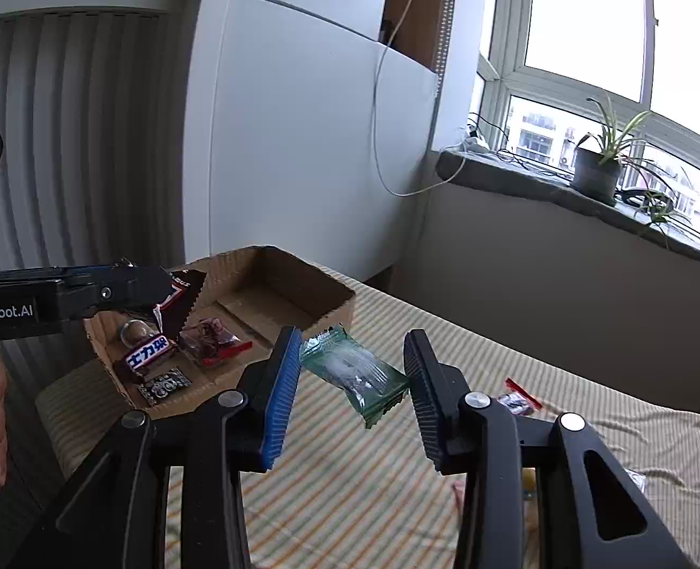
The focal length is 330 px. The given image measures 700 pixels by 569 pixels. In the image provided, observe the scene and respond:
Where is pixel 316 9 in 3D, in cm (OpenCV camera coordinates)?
(-4.5, -35.9, 32.3)

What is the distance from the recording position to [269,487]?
20.7cm

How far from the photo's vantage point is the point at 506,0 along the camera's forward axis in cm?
93.0

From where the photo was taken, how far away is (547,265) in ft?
2.22

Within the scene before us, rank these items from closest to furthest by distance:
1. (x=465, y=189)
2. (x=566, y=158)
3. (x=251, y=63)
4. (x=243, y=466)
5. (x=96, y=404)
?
(x=243, y=466)
(x=96, y=404)
(x=251, y=63)
(x=465, y=189)
(x=566, y=158)

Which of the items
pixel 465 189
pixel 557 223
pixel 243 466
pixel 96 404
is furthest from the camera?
pixel 465 189

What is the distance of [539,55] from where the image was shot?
3.323ft

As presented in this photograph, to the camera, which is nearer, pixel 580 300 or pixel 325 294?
pixel 325 294

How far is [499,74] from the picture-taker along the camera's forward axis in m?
1.13

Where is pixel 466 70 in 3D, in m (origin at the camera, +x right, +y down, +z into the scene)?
(0.350, -0.623, 0.781)

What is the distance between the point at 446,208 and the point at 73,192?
0.78 metres

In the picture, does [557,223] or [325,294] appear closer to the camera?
[325,294]

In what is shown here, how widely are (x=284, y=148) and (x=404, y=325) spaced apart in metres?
0.28

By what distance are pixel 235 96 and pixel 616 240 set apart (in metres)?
0.78

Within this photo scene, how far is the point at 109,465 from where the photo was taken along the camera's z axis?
0.159 ft

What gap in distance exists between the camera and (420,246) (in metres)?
0.87

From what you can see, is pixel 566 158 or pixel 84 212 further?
pixel 566 158

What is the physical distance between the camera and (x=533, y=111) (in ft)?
3.80

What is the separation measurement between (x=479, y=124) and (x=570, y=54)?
0.59 m

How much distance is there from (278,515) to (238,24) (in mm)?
448

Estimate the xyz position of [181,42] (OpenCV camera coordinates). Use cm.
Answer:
(-17.4, -24.0, 23.5)

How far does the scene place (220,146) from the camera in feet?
1.06

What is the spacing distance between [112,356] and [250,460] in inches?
11.81
